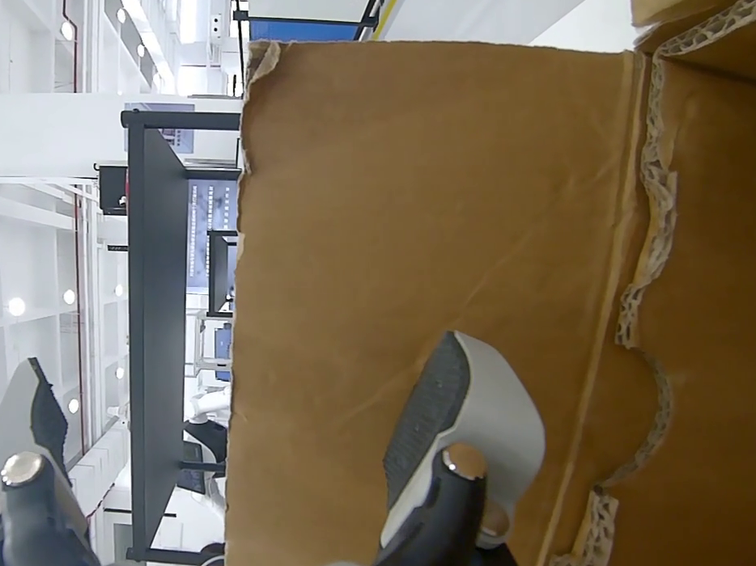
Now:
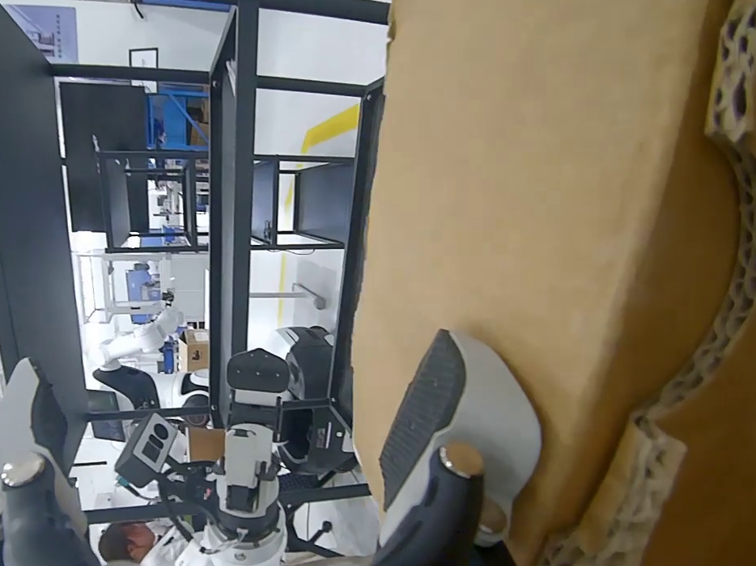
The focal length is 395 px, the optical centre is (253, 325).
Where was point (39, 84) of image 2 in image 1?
[177, 185]
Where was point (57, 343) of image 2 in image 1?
[168, 396]
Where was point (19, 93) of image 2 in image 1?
[164, 194]
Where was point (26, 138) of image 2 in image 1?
[165, 228]
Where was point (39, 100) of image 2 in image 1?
[176, 198]
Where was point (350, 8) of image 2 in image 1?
hidden
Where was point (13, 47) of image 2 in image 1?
[164, 160]
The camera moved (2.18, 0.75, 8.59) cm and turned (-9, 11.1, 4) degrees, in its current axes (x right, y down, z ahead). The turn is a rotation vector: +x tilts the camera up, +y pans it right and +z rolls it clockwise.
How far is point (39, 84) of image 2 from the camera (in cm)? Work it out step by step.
Match in image 1: (177, 185)
Lens distortion: too large to triangulate
Depth ≈ 62.8 cm
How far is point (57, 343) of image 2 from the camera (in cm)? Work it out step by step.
Match in image 1: (168, 396)
Lens distortion: small
Corrected for the turn = (168, 396) rotated by (9, -11.1, -4) degrees = (89, 344)
Shift in x = 89 - 57 = 32 px
Pixels from centre = 89 - 253 = -164 px
Depth = (focal length × move right - pixels from centre × move ahead) / shift = (395 × 2.18 - (-164) × 8.59) / 32 = (861.1 - (-1408.76)) / 32 = 2269.86 / 32 = 70.9 cm
